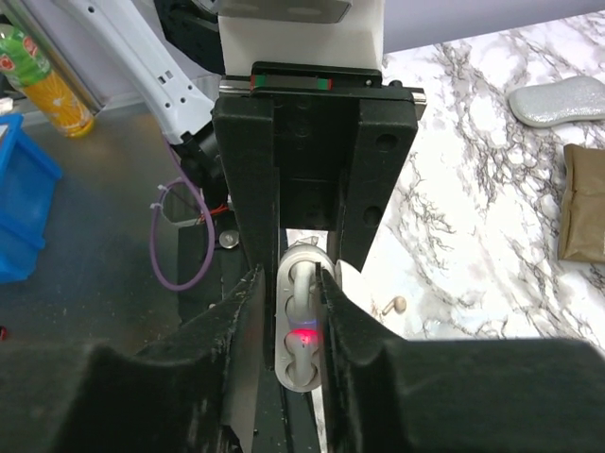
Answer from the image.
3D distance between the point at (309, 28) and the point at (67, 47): 27.5 inches.
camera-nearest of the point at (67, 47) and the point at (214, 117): The point at (214, 117).
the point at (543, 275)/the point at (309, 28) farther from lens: The point at (543, 275).
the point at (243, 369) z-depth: 3.8 inches.
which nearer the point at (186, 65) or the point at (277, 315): The point at (277, 315).
